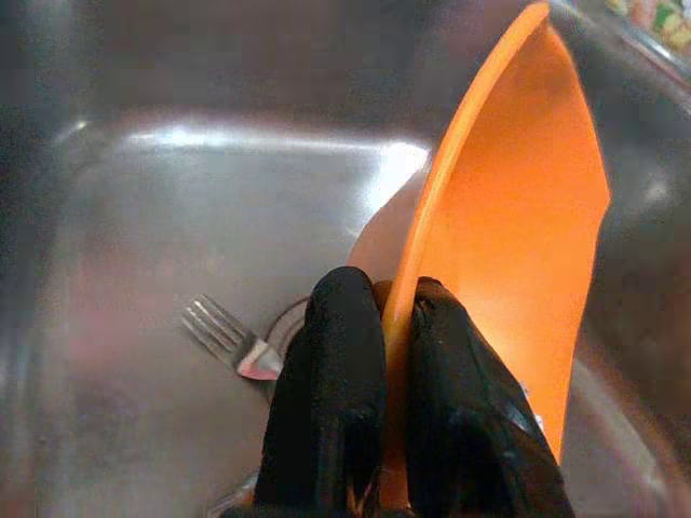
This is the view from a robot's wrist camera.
| dist the fork at (221, 329) to the surface at (199, 329) | 1.1cm |
| the fork at (221, 329) camera distance | 22.9cm |
| dist the surface at (248, 263) to the surface at (219, 270) | 1.8cm |
| the surface at (280, 107) depth value | 29.5cm |
| the surface at (515, 292) depth (from camera) | 18.5cm |
